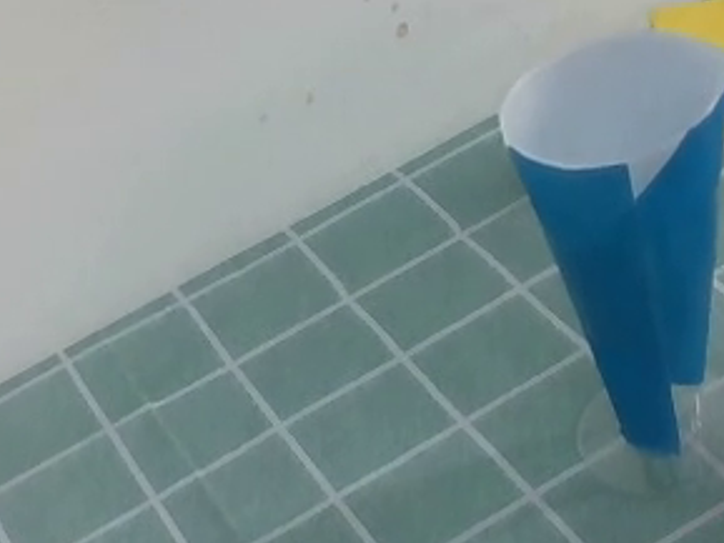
For the log: distance between the surface at x=286, y=31 and the surface at x=542, y=263 in centimetres? Going straight from the surface at x=286, y=31 to the surface at x=542, y=263 covers 12.3 cm.
How far does the camera sit from the surface at x=367, y=471 in centimetres? Looking through the camera, the surface at x=367, y=471 is about 48.4 cm away.
Give the depth of the surface at x=1, y=371 relative to the camera. (Unit: centimetres) The depth at the surface at x=1, y=371 is 56.4 cm.
Is the surface at x=134, y=326 less than 140 cm from the camera? Yep
what is distance of the surface at x=622, y=221 to the camera
(Unit: centimetres) From the lens, the surface at x=622, y=221 is about 37.7 cm away.
Need depth of the surface at x=286, y=31 from the camera. (Unit: centimetres) The depth at the surface at x=286, y=31 is 55.3 cm.
